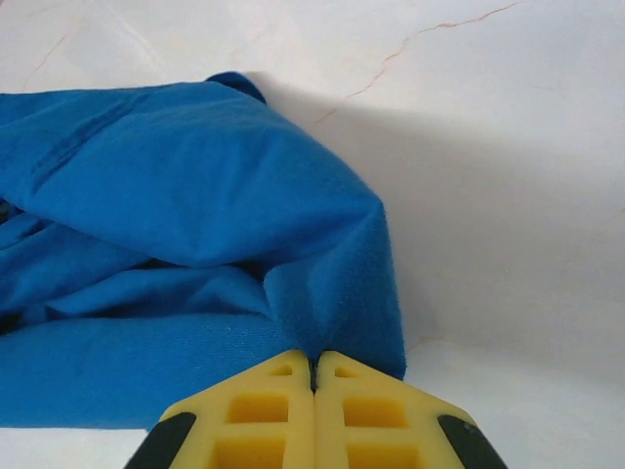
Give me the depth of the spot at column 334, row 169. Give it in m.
Roughly 0.147m.
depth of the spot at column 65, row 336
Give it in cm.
Roughly 18.2cm.
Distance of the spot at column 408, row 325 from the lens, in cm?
It's roughly 20.6cm from the lens.
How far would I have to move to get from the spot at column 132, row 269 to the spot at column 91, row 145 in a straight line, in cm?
About 7.2cm, straight-line.
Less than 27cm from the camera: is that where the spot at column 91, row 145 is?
yes
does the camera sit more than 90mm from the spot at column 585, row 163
yes
